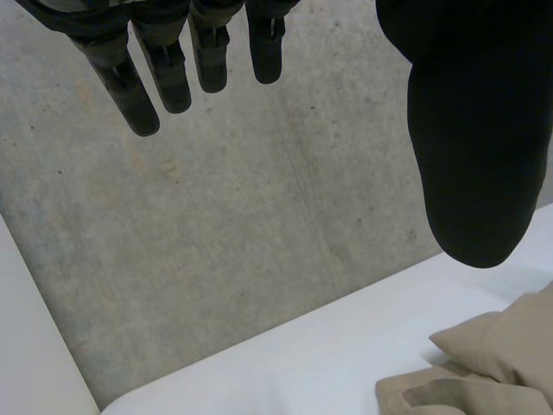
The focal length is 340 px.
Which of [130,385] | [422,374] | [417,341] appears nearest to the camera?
[422,374]

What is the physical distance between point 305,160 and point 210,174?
20.6 cm

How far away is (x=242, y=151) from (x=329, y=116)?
0.678ft

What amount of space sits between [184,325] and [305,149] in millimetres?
460

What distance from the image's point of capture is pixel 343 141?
0.752m

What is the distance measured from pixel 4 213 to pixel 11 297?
16.7 cm

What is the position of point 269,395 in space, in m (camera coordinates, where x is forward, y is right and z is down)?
(0.583, -0.014, 0.320)

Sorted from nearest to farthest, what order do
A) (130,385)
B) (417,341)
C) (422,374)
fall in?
(422,374), (417,341), (130,385)

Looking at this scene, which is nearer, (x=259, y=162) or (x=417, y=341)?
(x=417, y=341)

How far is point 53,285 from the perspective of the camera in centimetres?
66.3

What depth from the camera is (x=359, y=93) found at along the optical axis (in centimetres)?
74.7

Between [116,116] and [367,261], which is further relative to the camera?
[367,261]

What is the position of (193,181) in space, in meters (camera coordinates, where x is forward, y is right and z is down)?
(0.698, -0.171, -0.058)

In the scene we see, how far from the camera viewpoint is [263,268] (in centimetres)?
74.5

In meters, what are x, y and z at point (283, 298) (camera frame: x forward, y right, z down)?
(0.761, 0.015, 0.198)

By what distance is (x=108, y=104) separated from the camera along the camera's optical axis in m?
0.653

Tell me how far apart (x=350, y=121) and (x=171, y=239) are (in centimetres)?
46.2

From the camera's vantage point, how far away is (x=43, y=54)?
62.5cm

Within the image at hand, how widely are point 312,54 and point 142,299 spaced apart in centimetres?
62.7

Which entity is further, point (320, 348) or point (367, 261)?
point (367, 261)

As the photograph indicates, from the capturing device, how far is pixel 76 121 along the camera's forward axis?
645mm

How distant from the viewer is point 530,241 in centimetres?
74.3

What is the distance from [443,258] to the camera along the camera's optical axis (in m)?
0.795
